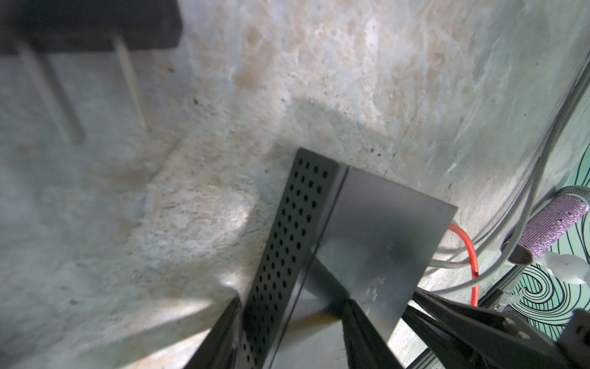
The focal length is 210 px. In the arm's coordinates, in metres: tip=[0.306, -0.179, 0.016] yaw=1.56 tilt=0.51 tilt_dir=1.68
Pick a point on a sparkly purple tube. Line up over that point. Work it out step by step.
Sparkly purple tube: pixel (527, 252)
Going straight down, the gripper lands at: (288, 309)
Offset right in the picture ≈ 0.392 m
Offset up in the picture ≈ -0.116 m (as if seen from straight overhead; perspective puts the point's pixel above the landing spot)
Picture right, in the arm's axes = (cos(yaw), sin(yaw)) = (cos(1.56), sin(1.56)) = (0.011, 1.000)
Picture up, in the arm's axes = (-sin(yaw), cos(yaw)) = (-1.000, 0.011)
Move = offset right · picture right + offset up · picture up = 0.392 · (0.011, 1.000) + (-0.116) · (-1.000, 0.011) = (0.120, 0.391) m
Target = tip + move = (0.306, -0.179) + (0.120, 0.391) = (0.426, 0.212) m
Length of the move = √(0.120² + 0.391²) = 0.409 m
Lined up already (within 0.02 m)? 0.409 ≥ 0.02, so no
